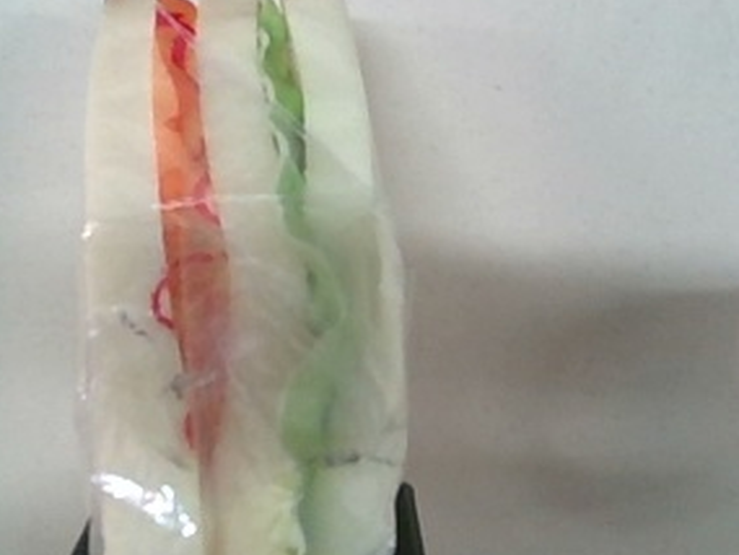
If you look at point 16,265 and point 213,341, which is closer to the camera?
point 213,341

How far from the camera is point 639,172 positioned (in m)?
0.248

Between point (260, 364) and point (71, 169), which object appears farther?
point (71, 169)

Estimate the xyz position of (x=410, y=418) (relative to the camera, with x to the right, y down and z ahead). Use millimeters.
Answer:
(10, 34, 256)

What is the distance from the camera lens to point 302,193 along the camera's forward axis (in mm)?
162

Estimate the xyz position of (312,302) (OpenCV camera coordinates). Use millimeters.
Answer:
(-9, 3, 152)

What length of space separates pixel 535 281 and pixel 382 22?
0.242 feet

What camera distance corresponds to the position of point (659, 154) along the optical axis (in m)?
0.248

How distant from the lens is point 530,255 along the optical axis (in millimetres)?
251

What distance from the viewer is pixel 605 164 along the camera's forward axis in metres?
0.247

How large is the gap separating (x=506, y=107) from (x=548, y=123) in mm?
11

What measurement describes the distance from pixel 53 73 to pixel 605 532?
7.04 inches

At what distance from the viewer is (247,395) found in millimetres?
142

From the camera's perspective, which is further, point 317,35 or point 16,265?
point 16,265

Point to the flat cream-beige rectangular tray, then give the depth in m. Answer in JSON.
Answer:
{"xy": [626, 50], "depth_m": 0.242}

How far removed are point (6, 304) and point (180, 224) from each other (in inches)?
4.23

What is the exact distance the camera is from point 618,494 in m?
0.264

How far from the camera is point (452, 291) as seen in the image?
251 mm
